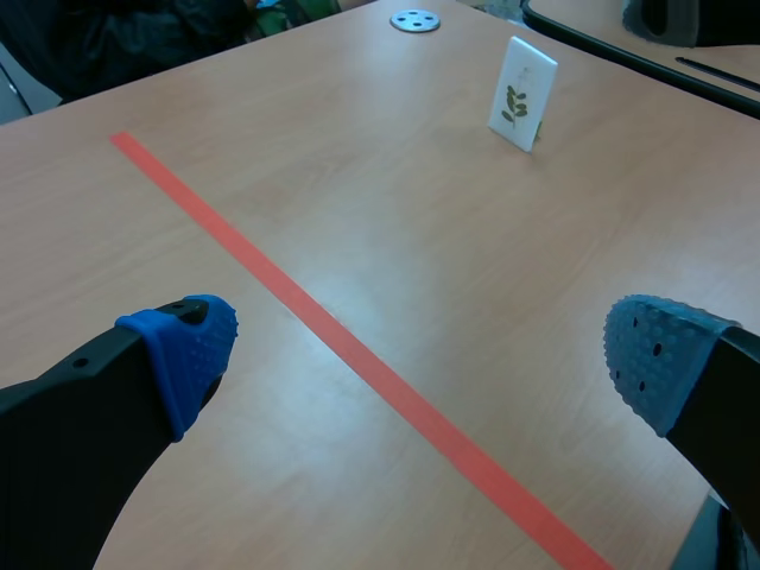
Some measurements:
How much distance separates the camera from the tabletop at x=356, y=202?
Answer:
Roughly 0.430 meters from the viewpoint.
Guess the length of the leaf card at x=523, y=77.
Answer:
Around 0.091 meters, longest side.
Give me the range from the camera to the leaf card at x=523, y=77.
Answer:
0.458 meters or so.
